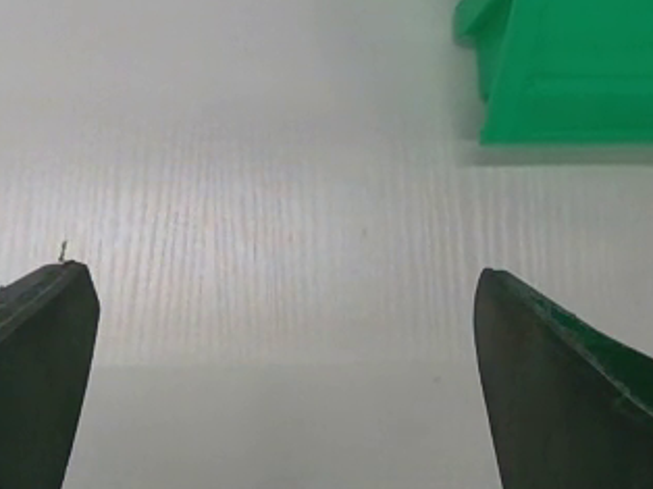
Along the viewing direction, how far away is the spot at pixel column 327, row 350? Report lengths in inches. 12.4
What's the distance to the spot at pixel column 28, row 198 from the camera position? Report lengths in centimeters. 30.7
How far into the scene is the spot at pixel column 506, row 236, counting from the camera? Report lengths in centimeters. 32.6
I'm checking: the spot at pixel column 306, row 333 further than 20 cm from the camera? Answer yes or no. yes
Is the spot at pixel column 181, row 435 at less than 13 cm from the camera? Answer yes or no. no
